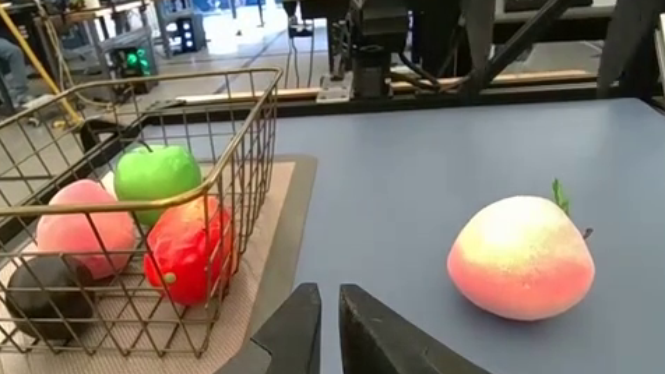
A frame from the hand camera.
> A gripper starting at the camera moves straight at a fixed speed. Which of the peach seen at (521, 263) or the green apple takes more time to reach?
the green apple
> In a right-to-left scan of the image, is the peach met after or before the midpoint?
before
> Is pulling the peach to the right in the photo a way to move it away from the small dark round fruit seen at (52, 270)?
yes
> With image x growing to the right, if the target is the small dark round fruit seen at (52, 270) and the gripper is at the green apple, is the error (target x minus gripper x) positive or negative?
negative
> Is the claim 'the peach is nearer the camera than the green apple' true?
yes
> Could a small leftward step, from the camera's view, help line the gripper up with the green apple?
yes
